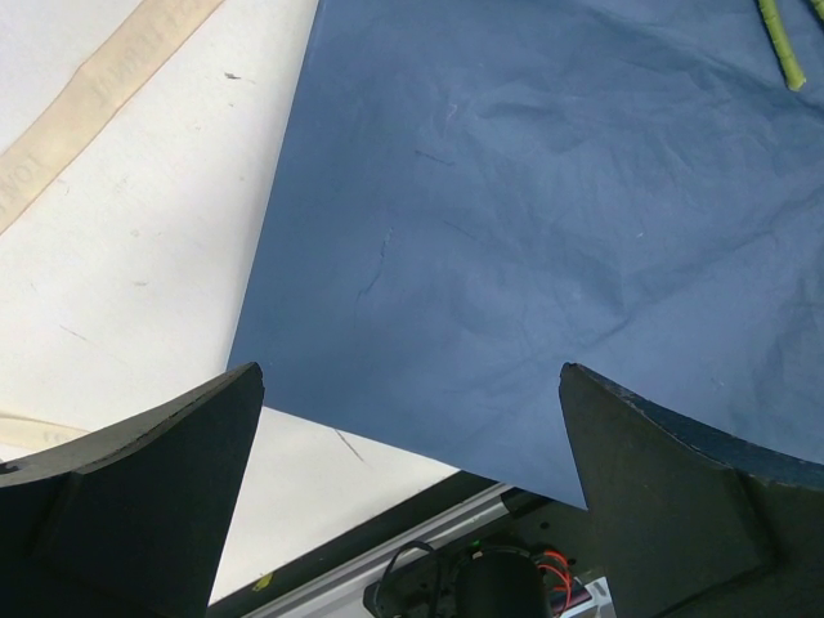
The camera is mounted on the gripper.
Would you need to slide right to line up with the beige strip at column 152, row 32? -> No.
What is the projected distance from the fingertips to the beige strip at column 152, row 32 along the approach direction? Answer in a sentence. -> Moving straight along its axis, the tool tip reaches the level of the beige strip at column 152, row 32 after 18 cm.
